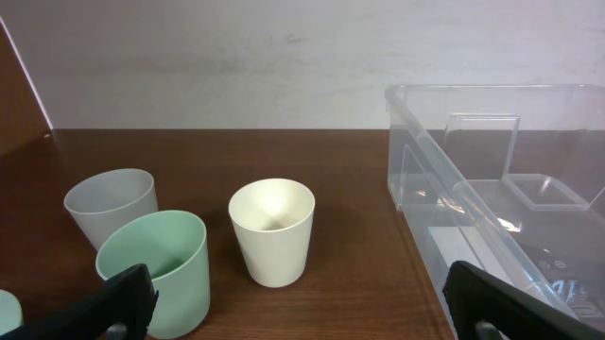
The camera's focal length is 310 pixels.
[request] Measured from the camera, is pixel x=438, y=300 farther than pixel x=477, y=45? Yes or no?
[reply] No
[request] Measured from the camera, is pixel x=515, y=109 farther than pixel x=261, y=169? Yes or no?
[reply] No
[request] Measured from the camera, is pixel x=458, y=34 farther than pixel x=576, y=265? Yes or no?
[reply] Yes
[request] Estimate how far from the lens pixel x=441, y=139 is. (Unit: inches)
[reply] 16.8
